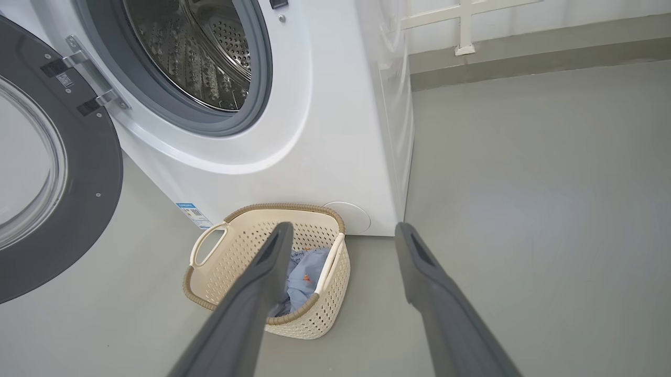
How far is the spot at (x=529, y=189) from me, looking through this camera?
54 centimeters.
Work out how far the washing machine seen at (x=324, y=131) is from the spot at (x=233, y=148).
21 centimeters.
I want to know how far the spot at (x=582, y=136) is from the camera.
60 centimeters.
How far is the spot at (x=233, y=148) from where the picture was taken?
50 centimeters.
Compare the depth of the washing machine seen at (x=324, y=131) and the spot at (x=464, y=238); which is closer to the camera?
The washing machine seen at (x=324, y=131).
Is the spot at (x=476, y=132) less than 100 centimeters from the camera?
Yes.
